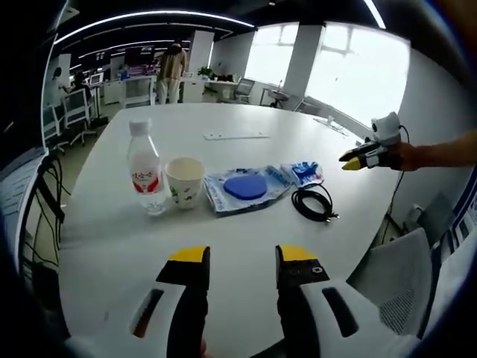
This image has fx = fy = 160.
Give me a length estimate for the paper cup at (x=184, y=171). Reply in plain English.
The actual length of the paper cup at (x=184, y=171) is close to 96 millimeters.
